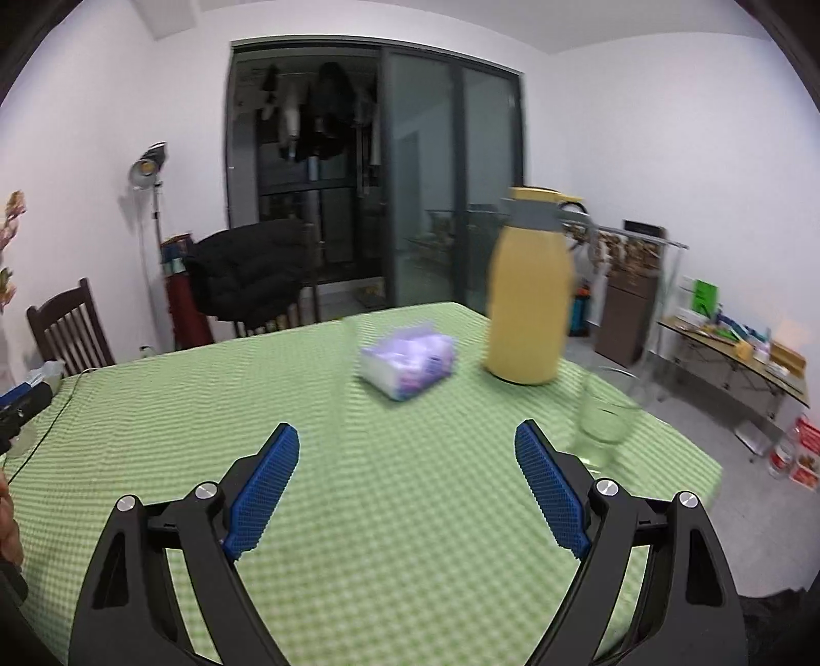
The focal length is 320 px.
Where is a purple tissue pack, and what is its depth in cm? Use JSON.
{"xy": [408, 361], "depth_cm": 46.5}
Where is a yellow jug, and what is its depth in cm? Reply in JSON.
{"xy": [531, 292], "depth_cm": 44.7}
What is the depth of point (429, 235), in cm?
232.2
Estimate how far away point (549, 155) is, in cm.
230.6
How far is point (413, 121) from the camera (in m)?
1.892
